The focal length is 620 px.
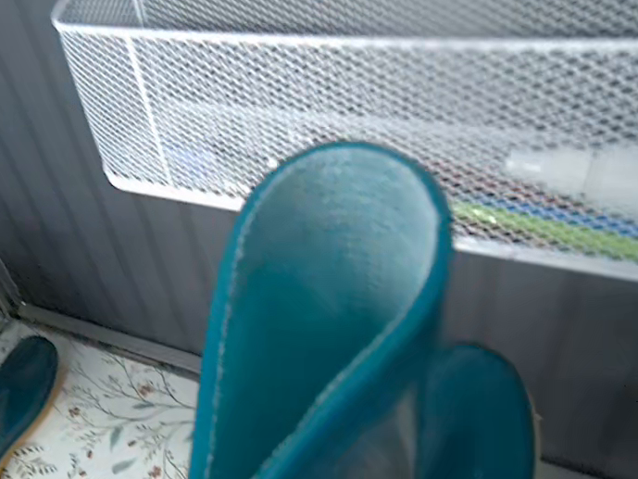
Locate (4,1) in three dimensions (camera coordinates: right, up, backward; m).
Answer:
(-0.277, 0.194, -0.531)

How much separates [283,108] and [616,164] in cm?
15.7

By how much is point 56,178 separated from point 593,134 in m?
0.533

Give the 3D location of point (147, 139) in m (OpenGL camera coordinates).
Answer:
(-0.106, 0.056, -0.377)

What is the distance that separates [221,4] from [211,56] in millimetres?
113

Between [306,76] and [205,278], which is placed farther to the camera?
[205,278]

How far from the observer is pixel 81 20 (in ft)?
1.242

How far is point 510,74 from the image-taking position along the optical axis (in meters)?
0.305

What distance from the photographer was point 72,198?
0.672 metres

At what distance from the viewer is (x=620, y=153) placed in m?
0.323

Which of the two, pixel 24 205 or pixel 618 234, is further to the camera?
pixel 24 205

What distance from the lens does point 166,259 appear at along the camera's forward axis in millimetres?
679

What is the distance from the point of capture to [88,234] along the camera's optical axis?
70.6cm

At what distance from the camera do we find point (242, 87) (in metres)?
0.339

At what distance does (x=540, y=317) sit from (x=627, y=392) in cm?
9.4

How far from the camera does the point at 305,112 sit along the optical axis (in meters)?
0.344

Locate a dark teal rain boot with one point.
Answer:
[319,365]
